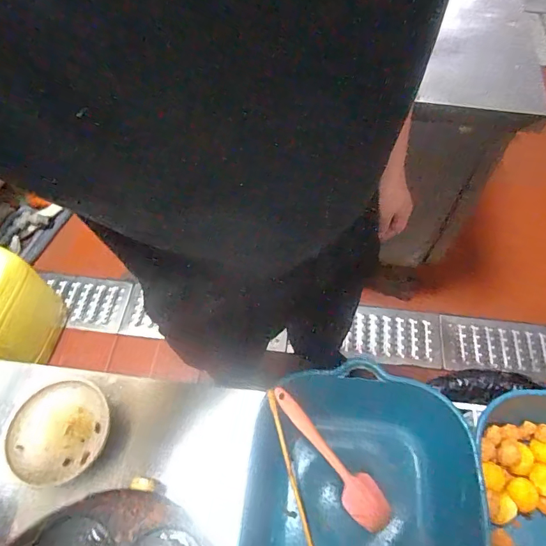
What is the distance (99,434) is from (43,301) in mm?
1042

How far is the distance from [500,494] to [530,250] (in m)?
0.872

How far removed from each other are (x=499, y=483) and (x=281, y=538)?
0.891 ft

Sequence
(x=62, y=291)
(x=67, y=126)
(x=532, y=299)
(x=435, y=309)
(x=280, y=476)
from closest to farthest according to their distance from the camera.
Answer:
(x=67, y=126) < (x=280, y=476) < (x=532, y=299) < (x=435, y=309) < (x=62, y=291)

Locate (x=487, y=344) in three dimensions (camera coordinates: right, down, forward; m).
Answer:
(0.733, 0.240, 1.461)

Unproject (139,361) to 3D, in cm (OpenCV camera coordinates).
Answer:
(-44.4, 29.0, 149.2)

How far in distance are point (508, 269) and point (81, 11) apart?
4.076 feet

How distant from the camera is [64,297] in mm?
1583

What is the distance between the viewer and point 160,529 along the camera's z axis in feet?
1.611

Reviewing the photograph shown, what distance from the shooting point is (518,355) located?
1419 millimetres

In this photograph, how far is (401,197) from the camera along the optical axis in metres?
0.682

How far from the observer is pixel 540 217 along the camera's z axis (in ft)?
3.893

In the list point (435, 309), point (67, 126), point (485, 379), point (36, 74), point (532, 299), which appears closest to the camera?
point (36, 74)

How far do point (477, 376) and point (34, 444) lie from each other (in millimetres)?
802

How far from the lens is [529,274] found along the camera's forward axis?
3.888 feet

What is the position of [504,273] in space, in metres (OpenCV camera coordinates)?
(0.671, -0.002, 1.222)

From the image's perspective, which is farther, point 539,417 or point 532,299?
point 532,299

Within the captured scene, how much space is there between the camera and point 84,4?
0.305 m

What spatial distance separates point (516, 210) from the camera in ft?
4.076

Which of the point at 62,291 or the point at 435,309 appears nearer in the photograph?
the point at 435,309

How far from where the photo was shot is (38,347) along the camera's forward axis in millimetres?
1399

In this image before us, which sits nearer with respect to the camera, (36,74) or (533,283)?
(36,74)

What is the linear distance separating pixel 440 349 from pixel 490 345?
0.168 meters
